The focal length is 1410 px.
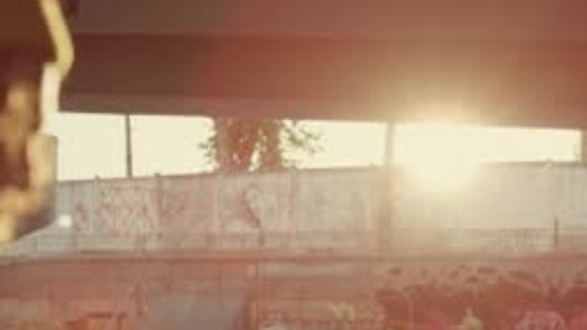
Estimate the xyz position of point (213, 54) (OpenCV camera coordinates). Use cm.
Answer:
(-87, -120, 1531)

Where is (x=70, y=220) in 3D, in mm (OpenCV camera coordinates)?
(-8014, 1990, 50312)

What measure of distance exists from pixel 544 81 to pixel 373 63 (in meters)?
1.78

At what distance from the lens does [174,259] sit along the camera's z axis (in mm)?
44886

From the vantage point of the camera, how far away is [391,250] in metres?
44.1

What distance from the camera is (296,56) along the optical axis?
15137mm

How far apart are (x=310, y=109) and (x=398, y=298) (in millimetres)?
26355

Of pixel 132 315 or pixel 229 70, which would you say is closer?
pixel 229 70

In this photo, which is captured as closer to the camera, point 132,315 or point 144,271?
point 132,315

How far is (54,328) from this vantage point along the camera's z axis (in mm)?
33773

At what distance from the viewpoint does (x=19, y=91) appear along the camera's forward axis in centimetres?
152

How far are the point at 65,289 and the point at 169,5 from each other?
34.0 meters

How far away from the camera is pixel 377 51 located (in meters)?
14.7

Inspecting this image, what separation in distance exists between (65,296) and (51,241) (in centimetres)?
341

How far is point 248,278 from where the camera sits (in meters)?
44.0

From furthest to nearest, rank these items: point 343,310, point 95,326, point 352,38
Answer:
point 343,310 → point 95,326 → point 352,38

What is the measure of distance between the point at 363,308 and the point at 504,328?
448 cm

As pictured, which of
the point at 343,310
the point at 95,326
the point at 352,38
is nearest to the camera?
the point at 352,38

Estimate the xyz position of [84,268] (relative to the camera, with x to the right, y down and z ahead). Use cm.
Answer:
(-695, 345, 4645)

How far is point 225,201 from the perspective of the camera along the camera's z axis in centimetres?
4805

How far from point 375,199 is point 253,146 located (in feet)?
56.8

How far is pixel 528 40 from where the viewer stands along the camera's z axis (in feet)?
42.4
